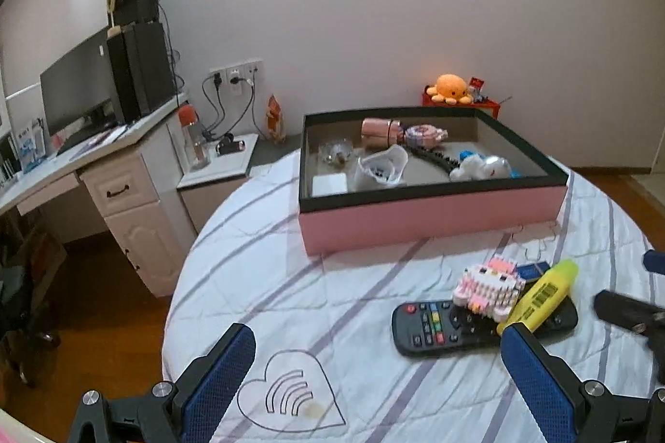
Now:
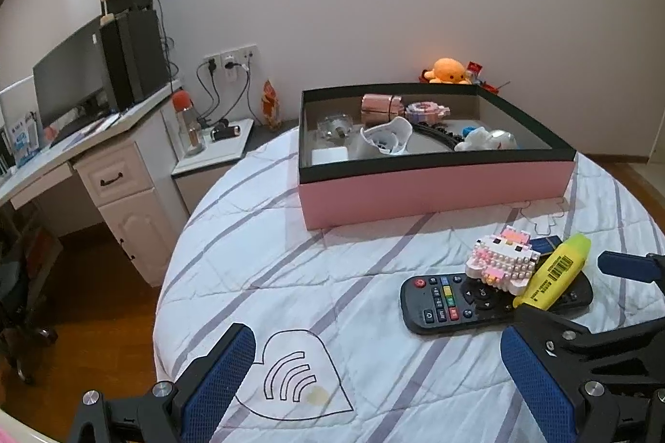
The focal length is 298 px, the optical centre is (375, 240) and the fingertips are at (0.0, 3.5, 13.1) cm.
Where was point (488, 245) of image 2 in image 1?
[474, 274]
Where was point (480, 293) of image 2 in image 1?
[466, 319]
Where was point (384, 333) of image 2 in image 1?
[376, 355]
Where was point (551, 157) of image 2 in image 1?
[544, 184]
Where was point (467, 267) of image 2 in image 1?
[454, 295]
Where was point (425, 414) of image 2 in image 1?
[410, 430]
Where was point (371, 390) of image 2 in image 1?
[362, 407]
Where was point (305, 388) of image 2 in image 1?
[302, 404]
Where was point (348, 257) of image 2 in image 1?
[345, 283]
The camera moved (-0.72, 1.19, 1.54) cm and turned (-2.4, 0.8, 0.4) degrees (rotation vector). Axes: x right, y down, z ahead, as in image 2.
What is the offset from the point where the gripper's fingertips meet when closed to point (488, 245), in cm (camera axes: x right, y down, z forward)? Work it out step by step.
Same point in image 1: (474, 274)
Lens distortion: small
Corrected for the turn = (474, 274) rotated by (2.4, -0.8, -0.4) degrees = (469, 261)
Shift in x = 469 - 488 = -19 px
Pixels from centre = 469 - 375 = 94 px
Depth = (focal length * move right - pixels from centre * move ahead) / shift = (298 * (-0.72) - 94 * 1.54) / (-19) = (-214.56 - 144.76) / (-19) = -359.32 / (-19) = 18.9 cm
Right of the camera ≈ 7.6 cm
Down from the camera ≈ 0.3 cm
Offset = (right, down, depth) - fingertips = (7.6, 0.3, 18.9) - (0.0, 3.5, 13.1) = (7.6, -3.2, 5.8) cm
Would closing now pinch that exact spot? no
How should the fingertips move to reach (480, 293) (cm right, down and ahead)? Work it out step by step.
Same point in image 1: (466, 319)
Lens distortion: small
Corrected for the turn = (466, 319) rotated by (2.4, -0.8, -0.4) degrees = (461, 305)
Shift in x = 461 - 480 = -19 px
Pixels from centre = 461 - 375 = 86 px
Depth = (focal length * move right - pixels from centre * move ahead) / shift = (298 * (-0.72) - 86 * 1.54) / (-19) = (-214.56 - 132.44) / (-19) = -347 / (-19) = 18.3 cm
Right of the camera ≈ 6.8 cm
Down from the camera ≈ 3.5 cm
Offset = (right, down, depth) - fingertips = (6.8, 3.5, 18.3) - (0.0, 3.5, 13.1) = (6.8, 0.0, 5.2) cm
Would closing now pinch that exact spot? no
